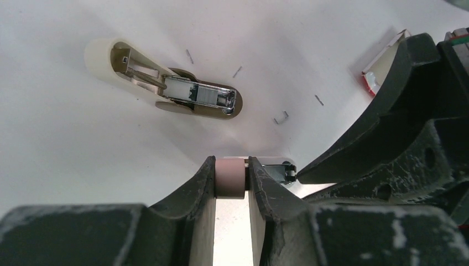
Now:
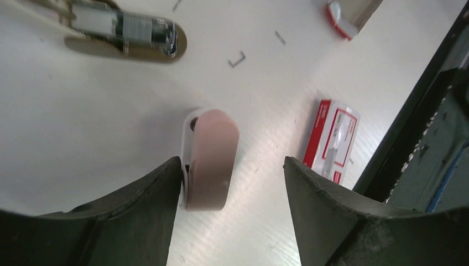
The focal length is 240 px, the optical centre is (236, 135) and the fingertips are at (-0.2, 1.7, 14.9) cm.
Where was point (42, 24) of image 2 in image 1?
[142, 93]
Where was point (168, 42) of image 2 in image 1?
[228, 104]
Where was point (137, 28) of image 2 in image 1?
[207, 95]
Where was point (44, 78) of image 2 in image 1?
[135, 127]
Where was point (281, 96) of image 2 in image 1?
[316, 150]
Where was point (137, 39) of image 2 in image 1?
[206, 102]
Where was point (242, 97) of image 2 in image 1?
[283, 150]
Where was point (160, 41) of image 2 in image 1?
[223, 104]
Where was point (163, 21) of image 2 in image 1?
[227, 90]
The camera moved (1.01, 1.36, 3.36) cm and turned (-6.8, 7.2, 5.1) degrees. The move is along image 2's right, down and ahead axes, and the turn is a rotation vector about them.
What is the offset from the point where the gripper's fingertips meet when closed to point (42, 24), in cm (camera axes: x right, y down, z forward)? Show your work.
In image 1: (142, 93)
Lens distortion: small
With the camera's turn undone = (142, 93) rotated by (6.8, -7.2, -5.1) degrees = (97, 70)
Disparity in x = 97 - 42 = 55 px
Pixels from centre = 97 - 236 = -139 px
Depth = (focal length * move right - pixels from centre * move ahead) / disparity = (240 * 1.01 - (-139) * 3.36) / 55 = (242.4 - (-467.04)) / 55 = 709.44 / 55 = 12.9 cm
Right of the camera: about -10.6 cm
Down from the camera: about -6.0 cm
Offset = (right, down, depth) - fingertips = (-10.6, -6.0, 12.9) - (-0.2, 1.7, 14.9) = (-10.4, -7.7, -2.0) cm
Is that point where the fingertips would close? no
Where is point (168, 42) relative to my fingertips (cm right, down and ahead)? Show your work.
In image 1: (228, 104)
Lens distortion: small
With the camera's turn undone = (228, 104) rotated by (6.8, -7.2, -5.1) degrees = (193, 76)
Disparity in y = 76 - 42 = 34 px
Pixels from centre = 76 - 135 = -59 px
Depth = (focal length * move down - pixels from centre * move ahead) / disparity = (240 * 1.36 - (-59) * 3.36) / 34 = (326.4 - (-198.24)) / 34 = 524.64 / 34 = 15.4 cm
Right of the camera = (x - centre x) * depth / focal length = (168 - 236) * 15.4 / 240 = -4.4 cm
Down from the camera = (y - centre y) * depth / focal length = (42 - 135) * 15.4 / 240 = -6.0 cm
Offset = (right, down, depth) - fingertips = (-4.4, -6.0, 15.4) - (-0.2, 1.7, 14.9) = (-4.2, -7.7, 0.5) cm
Is that point where the fingertips would close? no
